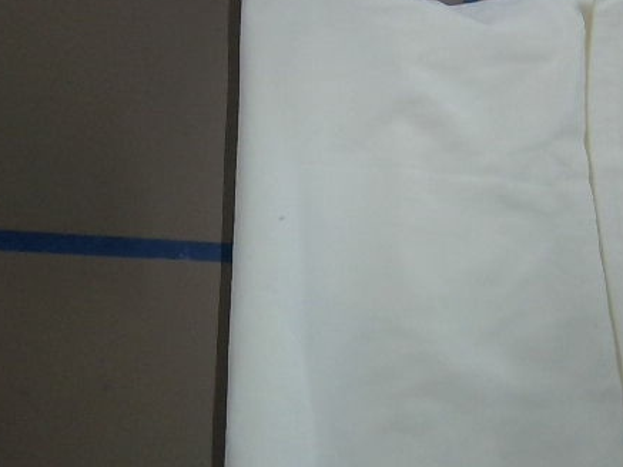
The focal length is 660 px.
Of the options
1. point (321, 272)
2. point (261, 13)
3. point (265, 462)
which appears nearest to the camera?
point (265, 462)

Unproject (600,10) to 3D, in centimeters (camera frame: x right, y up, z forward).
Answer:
(19.1, 14.8, 42.8)

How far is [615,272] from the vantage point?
388 mm

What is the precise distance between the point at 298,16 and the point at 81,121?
134 millimetres

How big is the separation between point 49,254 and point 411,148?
0.198 m

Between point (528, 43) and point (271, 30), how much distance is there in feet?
0.541

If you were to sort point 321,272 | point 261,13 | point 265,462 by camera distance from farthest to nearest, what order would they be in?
point 261,13 > point 321,272 > point 265,462

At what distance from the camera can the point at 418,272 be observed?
358 millimetres

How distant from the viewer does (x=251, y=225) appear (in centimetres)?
33.9

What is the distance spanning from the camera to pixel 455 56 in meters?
0.395

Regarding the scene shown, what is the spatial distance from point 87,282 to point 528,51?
29.3 centimetres

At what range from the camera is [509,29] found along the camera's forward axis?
41.0 centimetres

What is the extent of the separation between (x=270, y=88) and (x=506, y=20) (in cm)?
16.4

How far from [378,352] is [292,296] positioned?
0.174 feet

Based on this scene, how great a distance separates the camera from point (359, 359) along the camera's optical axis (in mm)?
340

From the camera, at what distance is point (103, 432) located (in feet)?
1.007

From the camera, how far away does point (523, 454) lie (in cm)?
35.2

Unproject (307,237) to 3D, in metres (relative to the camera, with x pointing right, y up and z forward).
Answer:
(-0.002, -0.002, 0.346)

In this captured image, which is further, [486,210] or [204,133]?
[486,210]

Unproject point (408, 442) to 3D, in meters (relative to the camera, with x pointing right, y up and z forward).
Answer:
(0.049, -0.105, 0.338)

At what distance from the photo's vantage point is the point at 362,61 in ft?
1.240
